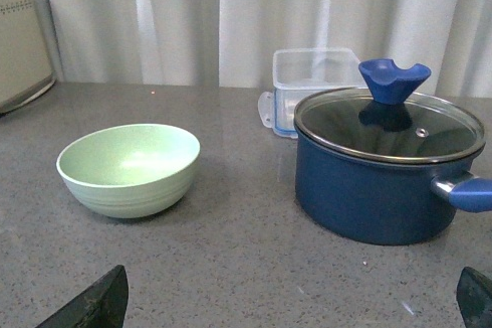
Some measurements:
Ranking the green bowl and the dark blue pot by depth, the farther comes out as the green bowl.
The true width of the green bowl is 12.1 cm.
